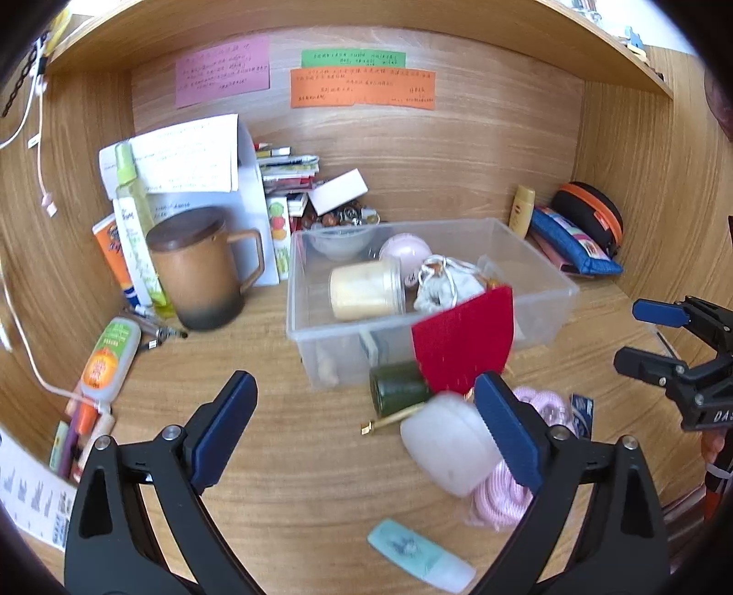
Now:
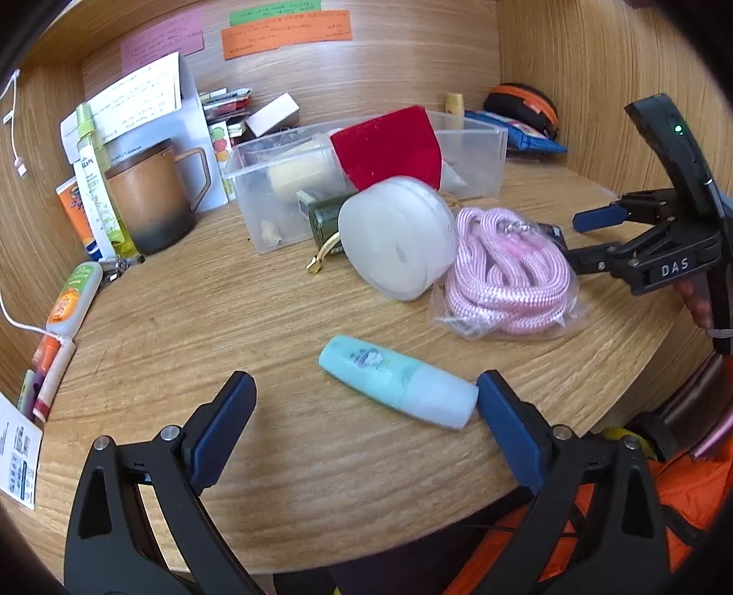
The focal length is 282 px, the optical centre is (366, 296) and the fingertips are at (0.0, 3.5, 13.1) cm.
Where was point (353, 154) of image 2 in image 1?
[431, 350]
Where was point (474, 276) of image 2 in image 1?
[503, 487]
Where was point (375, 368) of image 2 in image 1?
[410, 556]
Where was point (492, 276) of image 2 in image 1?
[514, 488]
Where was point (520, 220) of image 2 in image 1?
[561, 404]
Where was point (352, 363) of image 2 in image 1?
[394, 550]
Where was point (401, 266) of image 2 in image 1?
[449, 481]
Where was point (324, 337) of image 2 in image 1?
[371, 509]
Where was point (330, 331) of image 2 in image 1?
[377, 502]
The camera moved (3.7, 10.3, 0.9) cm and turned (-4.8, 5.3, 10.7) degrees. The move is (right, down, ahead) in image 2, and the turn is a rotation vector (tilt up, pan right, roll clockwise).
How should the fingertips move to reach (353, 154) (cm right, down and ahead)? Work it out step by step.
In image 1: (431, 350)
Lens distortion: too large to triangulate
Estimated depth ≈ 16.8 cm
Right of the camera ≈ -0.8 cm
Down from the camera ≈ -9.3 cm
Offset = (right, down, depth) − fingertips = (-0.8, -9.3, 16.8) − (0.0, 3.5, 13.1) = (-0.8, -12.8, 3.7) cm
Between the fingers? no
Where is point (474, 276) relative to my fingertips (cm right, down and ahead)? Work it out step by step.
In image 1: (503, 487)
Lens distortion: too large to triangulate
Estimated depth ≈ 14.2 cm
Right of the camera ≈ 5.7 cm
Down from the camera ≈ -1.0 cm
Offset = (right, down, depth) − fingertips = (5.7, -1.0, 14.2) − (0.0, 3.5, 13.1) = (5.7, -4.5, 1.1) cm
Between the fingers? no
